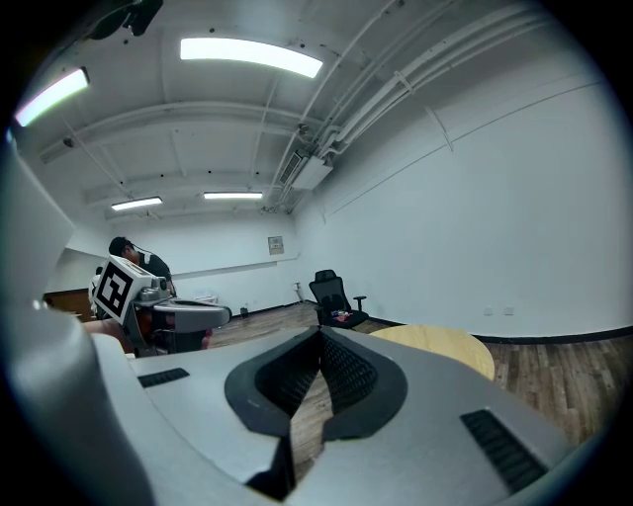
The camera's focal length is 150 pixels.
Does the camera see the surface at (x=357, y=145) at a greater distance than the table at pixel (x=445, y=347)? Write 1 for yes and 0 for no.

1

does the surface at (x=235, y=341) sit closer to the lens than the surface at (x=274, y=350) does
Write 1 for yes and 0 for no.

0

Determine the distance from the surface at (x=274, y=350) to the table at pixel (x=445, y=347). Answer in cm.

71 cm

